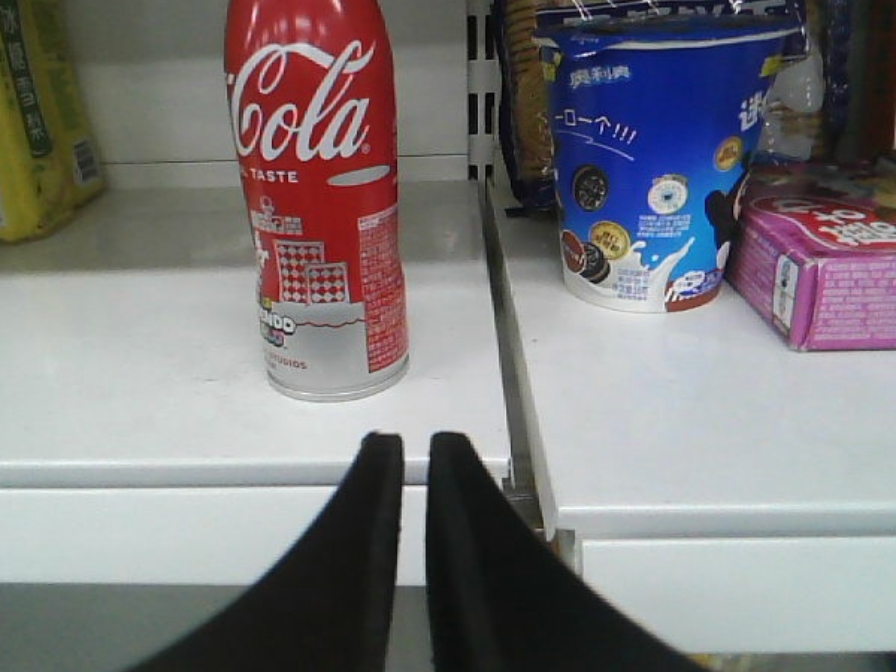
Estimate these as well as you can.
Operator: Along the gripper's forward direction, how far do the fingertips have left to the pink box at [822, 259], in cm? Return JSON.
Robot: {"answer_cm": 13.9}
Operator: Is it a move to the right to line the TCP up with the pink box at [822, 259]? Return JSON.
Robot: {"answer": true}
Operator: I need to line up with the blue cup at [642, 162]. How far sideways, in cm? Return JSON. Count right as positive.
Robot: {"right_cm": 8.5}
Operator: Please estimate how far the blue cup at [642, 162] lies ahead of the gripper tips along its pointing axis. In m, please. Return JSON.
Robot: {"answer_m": 0.172}
